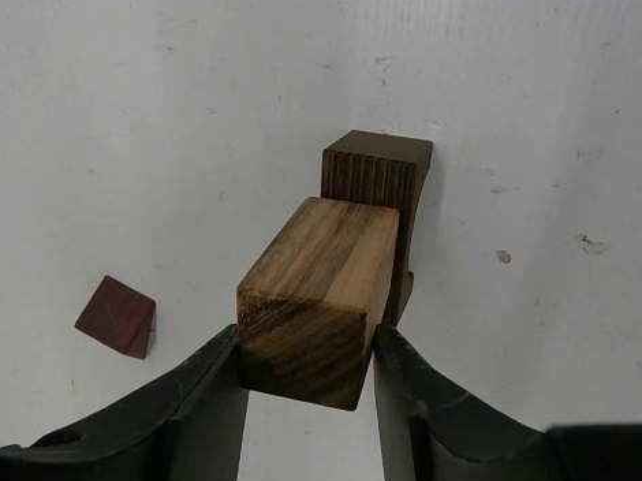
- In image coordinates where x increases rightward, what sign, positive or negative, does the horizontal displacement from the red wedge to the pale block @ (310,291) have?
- Positive
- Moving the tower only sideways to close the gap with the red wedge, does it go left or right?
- Left
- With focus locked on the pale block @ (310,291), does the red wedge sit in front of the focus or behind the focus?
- Behind the focus
